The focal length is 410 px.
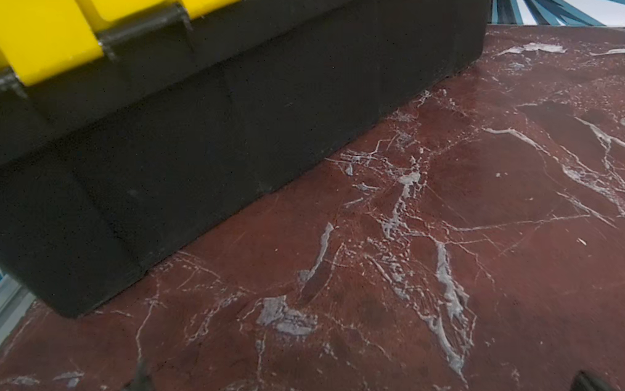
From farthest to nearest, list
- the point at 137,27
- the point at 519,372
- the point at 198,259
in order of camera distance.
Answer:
1. the point at 198,259
2. the point at 519,372
3. the point at 137,27

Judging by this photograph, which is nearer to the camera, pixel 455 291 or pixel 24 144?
pixel 24 144

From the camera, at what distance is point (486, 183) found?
24.6 centimetres

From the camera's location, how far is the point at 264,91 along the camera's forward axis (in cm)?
21.4

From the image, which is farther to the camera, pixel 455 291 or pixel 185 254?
pixel 185 254

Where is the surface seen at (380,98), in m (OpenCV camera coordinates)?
(0.048, -0.063, 0.278)

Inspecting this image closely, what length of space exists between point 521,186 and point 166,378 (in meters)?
0.213

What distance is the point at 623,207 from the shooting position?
8.60 inches

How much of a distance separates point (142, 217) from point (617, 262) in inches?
9.53

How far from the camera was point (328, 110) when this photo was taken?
25.1cm

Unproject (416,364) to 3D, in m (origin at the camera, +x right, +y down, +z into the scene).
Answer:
(0.049, 0.071, 0.190)

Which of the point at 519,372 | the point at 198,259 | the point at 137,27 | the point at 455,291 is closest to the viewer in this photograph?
the point at 137,27

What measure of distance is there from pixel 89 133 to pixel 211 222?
0.302 ft

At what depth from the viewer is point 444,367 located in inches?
7.36

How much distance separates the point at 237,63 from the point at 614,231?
214 millimetres

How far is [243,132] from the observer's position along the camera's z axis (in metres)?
0.222

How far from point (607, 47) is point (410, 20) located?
0.651ft

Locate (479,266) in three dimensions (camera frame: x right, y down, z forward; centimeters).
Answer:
(8.9, 3.5, 21.4)

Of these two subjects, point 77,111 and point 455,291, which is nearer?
point 77,111

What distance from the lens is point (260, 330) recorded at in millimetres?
215

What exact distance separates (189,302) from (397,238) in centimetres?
11.5

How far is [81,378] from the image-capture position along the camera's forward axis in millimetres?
217

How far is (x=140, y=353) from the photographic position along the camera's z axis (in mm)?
219
